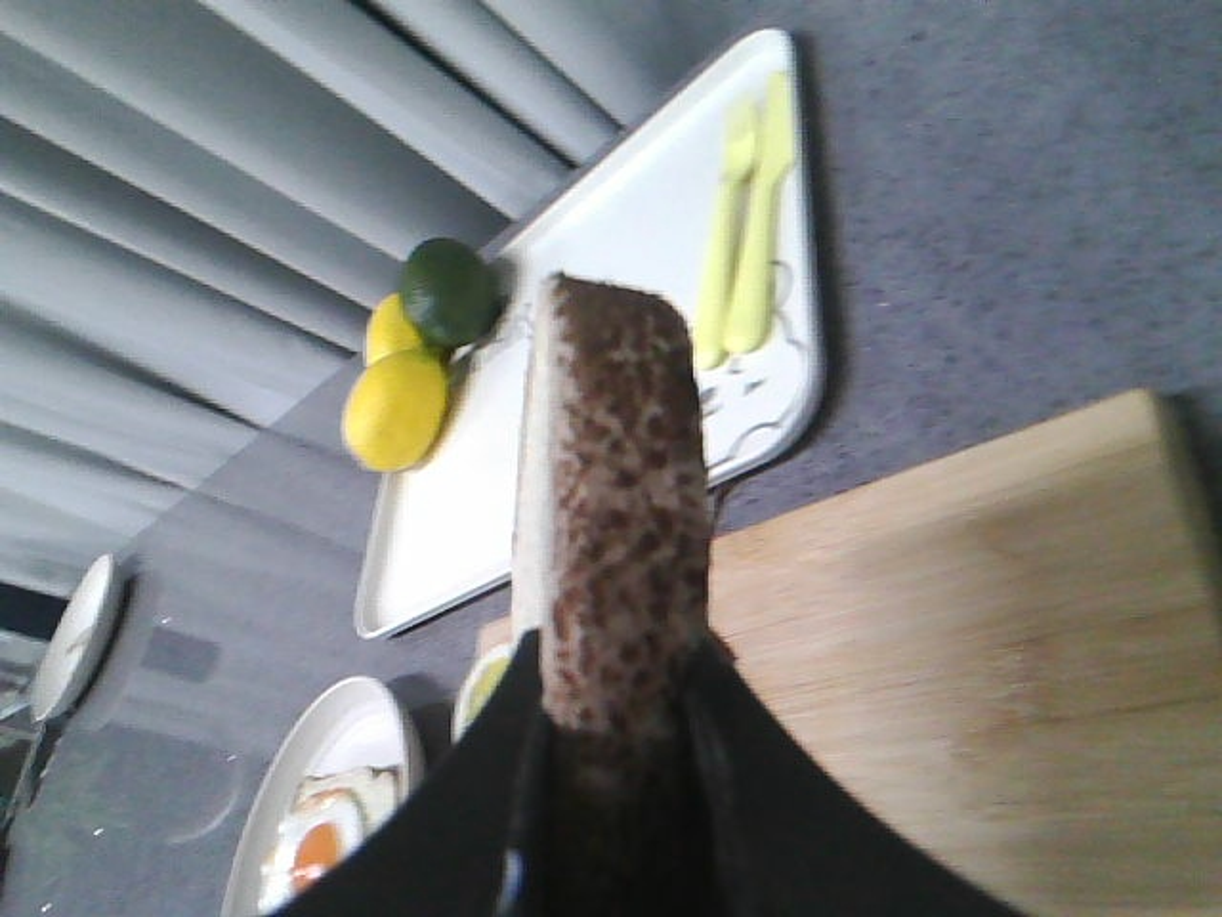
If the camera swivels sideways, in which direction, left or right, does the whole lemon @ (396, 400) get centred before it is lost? left
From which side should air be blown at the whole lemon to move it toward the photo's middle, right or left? left
